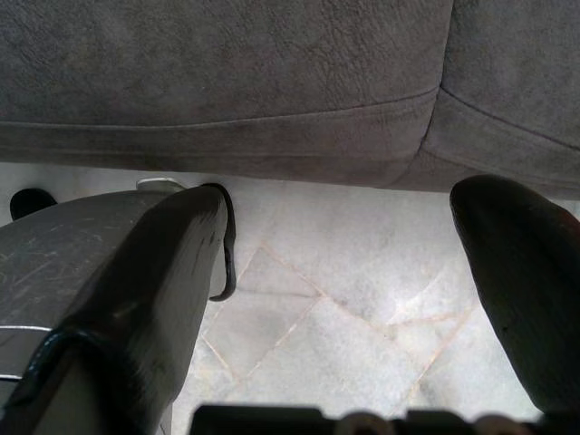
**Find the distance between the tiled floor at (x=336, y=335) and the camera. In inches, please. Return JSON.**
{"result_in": 25.1}

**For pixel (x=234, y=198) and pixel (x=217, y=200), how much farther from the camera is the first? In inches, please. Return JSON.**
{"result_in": 19.8}

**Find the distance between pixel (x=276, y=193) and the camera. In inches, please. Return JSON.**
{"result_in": 24.1}

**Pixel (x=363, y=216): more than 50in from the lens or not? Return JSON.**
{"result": false}

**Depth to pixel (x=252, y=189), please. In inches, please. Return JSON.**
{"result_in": 23.9}

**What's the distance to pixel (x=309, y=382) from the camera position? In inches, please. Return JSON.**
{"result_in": 25.1}

